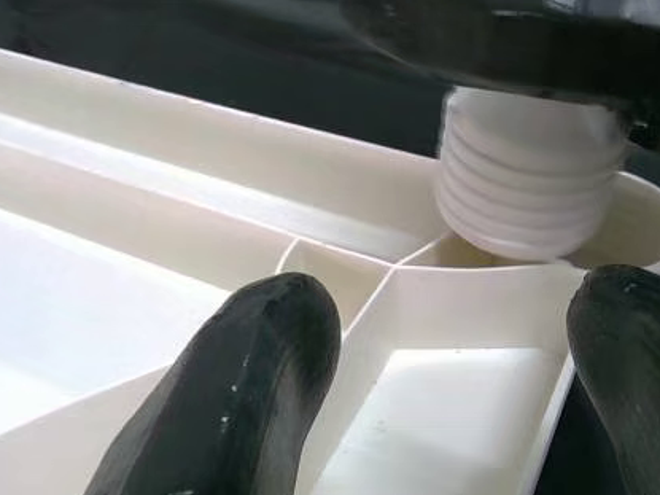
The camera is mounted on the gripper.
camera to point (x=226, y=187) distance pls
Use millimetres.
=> ~232 mm
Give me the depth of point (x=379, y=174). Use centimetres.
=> ~19.8 cm
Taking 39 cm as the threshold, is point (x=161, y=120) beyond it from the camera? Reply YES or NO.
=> NO
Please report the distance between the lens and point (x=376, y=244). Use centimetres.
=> ~20.8 cm
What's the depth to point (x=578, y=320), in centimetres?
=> ~9.3 cm
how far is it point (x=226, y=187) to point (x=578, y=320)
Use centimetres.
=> ~16.0 cm
